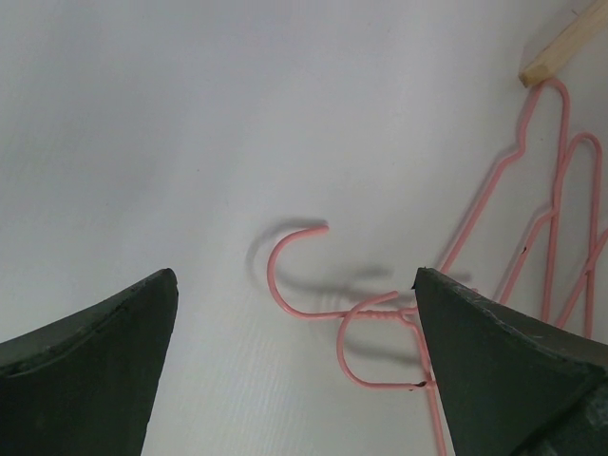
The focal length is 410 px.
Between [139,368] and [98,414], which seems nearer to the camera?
[98,414]

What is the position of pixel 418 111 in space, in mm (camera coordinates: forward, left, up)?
(282, -79, 80)

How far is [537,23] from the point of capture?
1.054 feet

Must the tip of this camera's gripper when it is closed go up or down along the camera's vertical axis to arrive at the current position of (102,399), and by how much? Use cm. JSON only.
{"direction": "down", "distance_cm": 2.1}

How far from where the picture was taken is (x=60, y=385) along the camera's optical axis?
77mm

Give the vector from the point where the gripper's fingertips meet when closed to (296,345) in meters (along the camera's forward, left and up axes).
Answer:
(0.096, 0.001, -0.052)

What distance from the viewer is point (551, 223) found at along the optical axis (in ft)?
1.035

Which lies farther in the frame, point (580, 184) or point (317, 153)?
point (580, 184)

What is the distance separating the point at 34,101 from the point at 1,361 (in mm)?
184

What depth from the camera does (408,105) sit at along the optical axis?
0.916 ft

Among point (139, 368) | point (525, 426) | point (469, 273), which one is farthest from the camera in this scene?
point (469, 273)

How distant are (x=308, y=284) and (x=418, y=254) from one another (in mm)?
81

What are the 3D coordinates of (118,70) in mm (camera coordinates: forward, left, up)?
(220, 101, 86)

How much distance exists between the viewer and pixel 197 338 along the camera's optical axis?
227 millimetres

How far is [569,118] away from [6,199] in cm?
39.0

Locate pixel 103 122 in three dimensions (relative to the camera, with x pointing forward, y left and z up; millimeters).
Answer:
(216, 107, 57)

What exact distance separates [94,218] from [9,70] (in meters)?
0.085

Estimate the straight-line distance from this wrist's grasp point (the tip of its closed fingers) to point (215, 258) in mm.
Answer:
95

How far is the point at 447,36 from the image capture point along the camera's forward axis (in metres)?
0.293

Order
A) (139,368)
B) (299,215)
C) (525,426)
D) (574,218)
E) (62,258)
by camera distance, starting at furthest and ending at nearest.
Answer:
1. (574,218)
2. (299,215)
3. (62,258)
4. (139,368)
5. (525,426)

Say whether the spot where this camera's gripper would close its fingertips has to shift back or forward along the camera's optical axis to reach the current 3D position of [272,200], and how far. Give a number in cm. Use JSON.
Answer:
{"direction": "forward", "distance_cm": 9.5}

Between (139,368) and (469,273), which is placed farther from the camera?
(469,273)

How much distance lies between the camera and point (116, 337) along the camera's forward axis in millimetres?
100

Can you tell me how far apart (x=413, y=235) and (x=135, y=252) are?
174 millimetres

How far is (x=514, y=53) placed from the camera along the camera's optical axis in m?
0.312

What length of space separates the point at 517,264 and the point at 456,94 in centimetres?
13.2

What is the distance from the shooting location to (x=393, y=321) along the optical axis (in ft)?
0.875
